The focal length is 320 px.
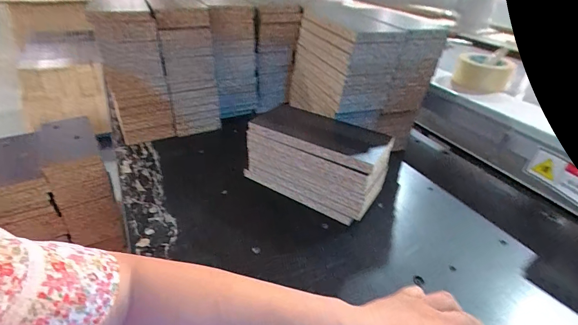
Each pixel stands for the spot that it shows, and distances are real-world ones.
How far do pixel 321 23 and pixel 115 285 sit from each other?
54.7 cm

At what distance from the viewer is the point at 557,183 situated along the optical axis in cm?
49.1

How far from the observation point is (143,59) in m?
0.53

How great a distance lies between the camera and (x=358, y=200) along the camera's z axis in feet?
1.42

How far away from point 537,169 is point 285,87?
517 millimetres

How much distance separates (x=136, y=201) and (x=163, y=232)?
0.08 metres

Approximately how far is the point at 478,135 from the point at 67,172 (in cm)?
73.7

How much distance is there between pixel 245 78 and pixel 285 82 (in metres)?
0.11

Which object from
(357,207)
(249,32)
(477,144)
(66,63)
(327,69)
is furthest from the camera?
(66,63)

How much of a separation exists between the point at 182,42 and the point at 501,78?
24.84 inches

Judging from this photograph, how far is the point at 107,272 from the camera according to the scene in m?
0.25

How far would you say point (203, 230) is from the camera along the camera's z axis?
44.2 centimetres

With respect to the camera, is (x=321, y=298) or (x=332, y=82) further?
(x=332, y=82)

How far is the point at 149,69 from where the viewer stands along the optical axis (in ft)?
1.78

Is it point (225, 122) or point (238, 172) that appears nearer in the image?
point (238, 172)

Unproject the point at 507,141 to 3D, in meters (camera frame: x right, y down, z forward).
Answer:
(0.377, -0.036, 0.558)

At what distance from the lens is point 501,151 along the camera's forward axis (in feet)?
1.86

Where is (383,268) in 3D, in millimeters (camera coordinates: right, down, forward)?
(118, 131, 402)

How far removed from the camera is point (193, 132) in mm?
654

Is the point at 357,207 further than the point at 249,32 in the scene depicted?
No

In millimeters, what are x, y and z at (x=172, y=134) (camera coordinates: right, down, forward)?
(-230, -54, 637)

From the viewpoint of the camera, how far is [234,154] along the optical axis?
0.58m

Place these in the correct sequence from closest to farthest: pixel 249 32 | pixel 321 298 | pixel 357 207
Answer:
pixel 321 298, pixel 357 207, pixel 249 32
